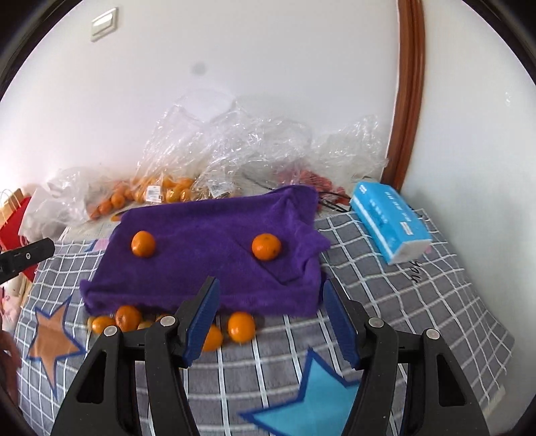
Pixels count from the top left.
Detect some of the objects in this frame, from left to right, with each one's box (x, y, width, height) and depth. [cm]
- purple towel: [80, 185, 250, 131]; 32.7 cm
- orange fruit: [98, 199, 15, 16]; 38.7 cm
- orange fruit: [111, 191, 15, 18]; 40.3 cm
- orange fruit: [115, 306, 27, 26]; 19.1 cm
- orange fruit: [124, 187, 10, 14]; 42.5 cm
- orange fruit: [131, 231, 25, 26]; 28.0 cm
- orange fruit: [133, 186, 13, 18]; 41.7 cm
- orange fruit: [162, 175, 14, 14]; 40.1 cm
- orange fruit: [165, 187, 18, 16]; 39.5 cm
- orange fruit: [175, 177, 20, 12]; 41.7 cm
- orange fruit: [180, 188, 12, 14]; 41.2 cm
- orange fruit: [202, 324, 21, 28]; 19.5 cm
- orange fruit: [227, 312, 29, 31]; 20.3 cm
- orange fruit: [252, 233, 29, 28]; 28.6 cm
- blue tissue pack: [350, 181, 81, 84]; 26.2 cm

